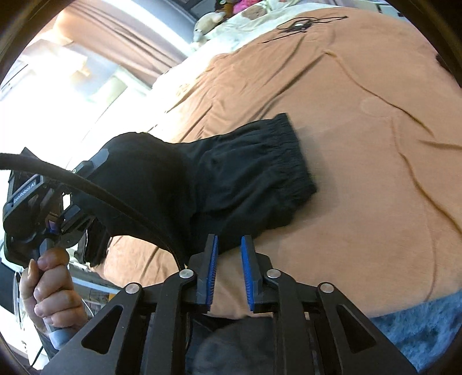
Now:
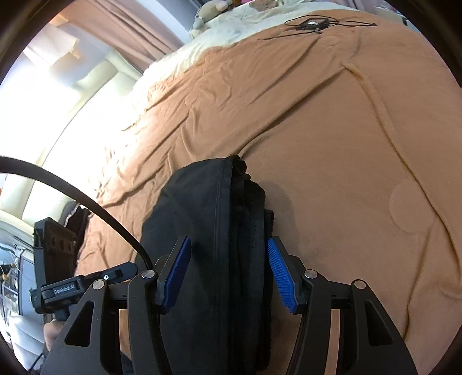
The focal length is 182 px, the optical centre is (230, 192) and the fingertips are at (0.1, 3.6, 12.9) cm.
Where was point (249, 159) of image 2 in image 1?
[270, 112]
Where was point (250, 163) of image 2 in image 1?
[273, 115]
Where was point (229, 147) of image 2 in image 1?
[255, 109]
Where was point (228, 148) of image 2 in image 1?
[254, 110]
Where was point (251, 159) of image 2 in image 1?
[272, 112]
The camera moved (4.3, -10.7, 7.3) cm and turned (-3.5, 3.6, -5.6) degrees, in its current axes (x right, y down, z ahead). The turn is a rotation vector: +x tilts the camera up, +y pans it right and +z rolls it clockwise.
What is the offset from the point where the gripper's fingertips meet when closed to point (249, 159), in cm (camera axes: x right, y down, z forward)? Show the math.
Match in image 1: (270, 112)
Lens distortion: too large to triangulate
Depth by eye ≈ 19.4 cm
Right of the camera = (x - centre x) * depth / focal length = (249 - 230) * 19.4 / 182 = 2.0 cm
Down from the camera = (y - centre y) * depth / focal length = (159 - 192) * 19.4 / 182 = -3.5 cm
Offset = (right, down, depth) - fingertips = (2.0, -3.5, 19.4) - (0.1, 3.6, 12.9) = (1.9, -7.1, 6.5) cm
Between the fingers? no
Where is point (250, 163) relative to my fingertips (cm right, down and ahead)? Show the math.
Match in image 1: (273, 115)
Lens distortion: too large to triangulate
Depth by eye ≈ 18.9 cm
Right of the camera = (x - centre x) * depth / focal length = (250 - 230) * 18.9 / 182 = 2.1 cm
Down from the camera = (y - centre y) * depth / focal length = (163 - 192) * 18.9 / 182 = -3.0 cm
Offset = (right, down, depth) - fingertips = (2.1, -3.0, 18.9) - (0.1, 3.6, 12.9) = (2.0, -6.6, 6.0) cm
Between the fingers? no
